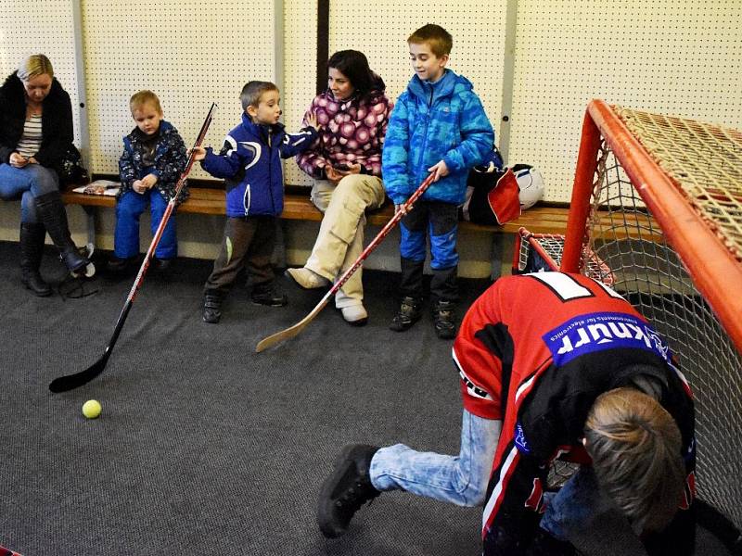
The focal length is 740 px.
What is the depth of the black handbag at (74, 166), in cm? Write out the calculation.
Endpoints: (70, 144), (81, 184)
True span ~ 21.3 cm
Apparent span = sqrt((81 - 70)**2 + (184 - 144)**2) = 41 px
Depth = focal length * true span / apparent span = 740 * 21.3 / 41 = 384.4 cm
